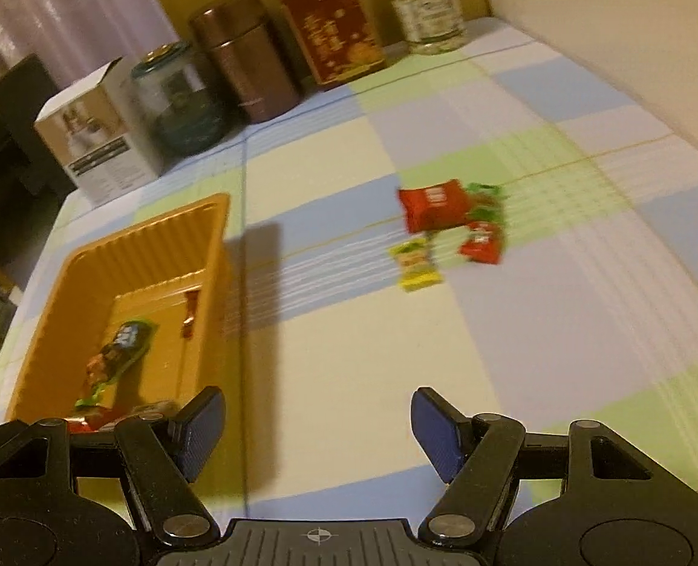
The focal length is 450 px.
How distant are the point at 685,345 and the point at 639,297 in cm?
4.9

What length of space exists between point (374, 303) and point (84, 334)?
29.9 centimetres

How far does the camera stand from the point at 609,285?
0.283 meters

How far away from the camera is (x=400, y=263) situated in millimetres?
355

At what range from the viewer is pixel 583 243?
315 mm

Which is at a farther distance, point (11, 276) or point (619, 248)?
point (11, 276)

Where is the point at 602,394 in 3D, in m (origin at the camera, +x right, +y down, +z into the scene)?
(0.154, 0.067, 0.238)

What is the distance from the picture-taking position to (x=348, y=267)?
37.9cm

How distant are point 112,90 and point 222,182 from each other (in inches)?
8.74

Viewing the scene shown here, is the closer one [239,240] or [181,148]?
[239,240]

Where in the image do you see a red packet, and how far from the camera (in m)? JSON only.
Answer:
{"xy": [433, 205], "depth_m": 0.357}

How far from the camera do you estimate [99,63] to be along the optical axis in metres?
1.268

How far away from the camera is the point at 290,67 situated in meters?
0.611

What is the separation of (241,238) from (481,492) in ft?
1.382

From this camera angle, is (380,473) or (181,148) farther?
(181,148)

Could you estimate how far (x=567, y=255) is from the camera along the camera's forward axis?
0.313 meters

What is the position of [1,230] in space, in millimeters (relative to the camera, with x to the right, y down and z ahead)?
(-804, -126, 821)

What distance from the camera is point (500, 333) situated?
291 millimetres

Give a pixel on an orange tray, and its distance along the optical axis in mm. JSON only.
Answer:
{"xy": [210, 257], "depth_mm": 351}

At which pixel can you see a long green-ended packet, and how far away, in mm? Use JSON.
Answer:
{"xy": [119, 356], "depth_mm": 362}
